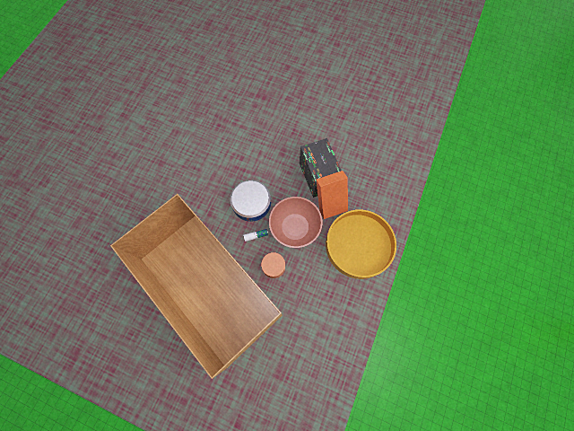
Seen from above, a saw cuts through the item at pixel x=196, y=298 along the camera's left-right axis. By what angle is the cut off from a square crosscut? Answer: 42°
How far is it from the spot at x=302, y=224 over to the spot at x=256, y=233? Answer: 4.0 inches
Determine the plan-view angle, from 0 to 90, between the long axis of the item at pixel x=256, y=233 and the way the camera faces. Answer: 75°
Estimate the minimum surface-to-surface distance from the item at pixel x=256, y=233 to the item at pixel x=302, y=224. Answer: 0.6 inches
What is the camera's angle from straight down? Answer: 18°
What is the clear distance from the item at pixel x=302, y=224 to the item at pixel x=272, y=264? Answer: 0.8 inches
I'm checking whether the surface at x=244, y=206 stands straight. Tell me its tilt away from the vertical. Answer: 90°
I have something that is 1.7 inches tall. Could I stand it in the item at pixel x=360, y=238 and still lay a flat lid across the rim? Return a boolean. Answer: false
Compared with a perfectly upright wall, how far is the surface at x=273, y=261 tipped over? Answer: 90°
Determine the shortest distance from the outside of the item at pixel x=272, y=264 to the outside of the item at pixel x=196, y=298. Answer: 1.1 inches
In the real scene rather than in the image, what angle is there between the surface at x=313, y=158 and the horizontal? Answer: 0°
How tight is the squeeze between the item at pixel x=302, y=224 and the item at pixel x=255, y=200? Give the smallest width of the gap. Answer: 0.6 inches
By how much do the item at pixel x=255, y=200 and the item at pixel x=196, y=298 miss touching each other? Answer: 2.6 inches
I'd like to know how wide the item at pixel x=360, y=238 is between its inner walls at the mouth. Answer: 5.3 inches
